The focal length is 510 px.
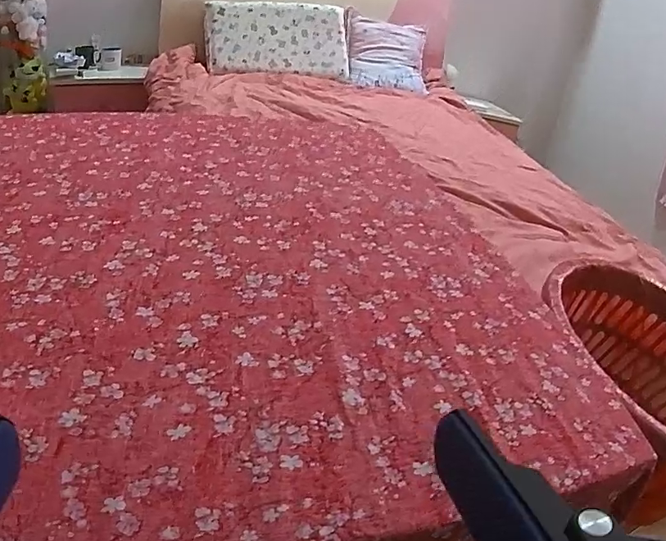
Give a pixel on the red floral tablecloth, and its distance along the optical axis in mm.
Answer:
(70,303), 270 mm

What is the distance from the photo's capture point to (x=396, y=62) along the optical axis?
90.16 inches

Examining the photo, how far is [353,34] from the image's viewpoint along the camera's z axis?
7.289ft

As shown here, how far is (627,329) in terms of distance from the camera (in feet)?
1.70

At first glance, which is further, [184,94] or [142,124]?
[184,94]

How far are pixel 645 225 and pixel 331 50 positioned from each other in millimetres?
1939

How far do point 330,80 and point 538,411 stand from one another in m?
2.09

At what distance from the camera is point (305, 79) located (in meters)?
2.08

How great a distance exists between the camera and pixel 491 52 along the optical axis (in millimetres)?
2663

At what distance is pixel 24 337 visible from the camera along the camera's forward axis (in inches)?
9.30

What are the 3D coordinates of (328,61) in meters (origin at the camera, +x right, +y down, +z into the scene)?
(0.010, -0.933, 2.145)

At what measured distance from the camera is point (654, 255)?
1.26 meters

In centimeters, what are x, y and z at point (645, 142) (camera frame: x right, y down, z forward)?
(181.3, -71.4, 241.4)

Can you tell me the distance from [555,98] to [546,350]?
10.414ft

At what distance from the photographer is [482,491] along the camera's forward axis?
9.4 cm

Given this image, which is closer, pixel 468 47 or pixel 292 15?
pixel 292 15

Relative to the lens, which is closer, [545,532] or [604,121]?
[545,532]

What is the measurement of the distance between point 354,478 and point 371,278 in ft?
0.57
